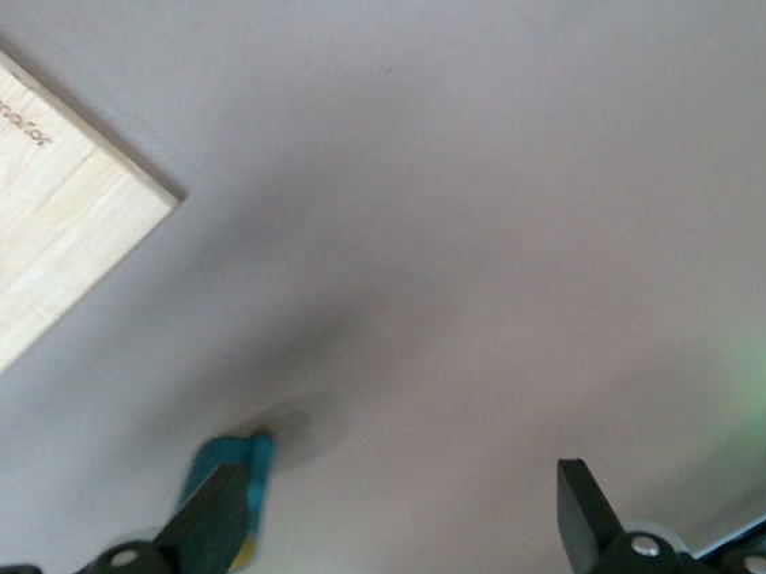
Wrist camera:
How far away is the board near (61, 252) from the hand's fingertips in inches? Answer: ~14.3 in.
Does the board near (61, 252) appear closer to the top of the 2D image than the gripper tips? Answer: Yes.
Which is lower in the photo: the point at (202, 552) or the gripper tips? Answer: The point at (202, 552).
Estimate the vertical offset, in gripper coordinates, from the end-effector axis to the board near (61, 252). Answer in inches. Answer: Up by 1.9 in.
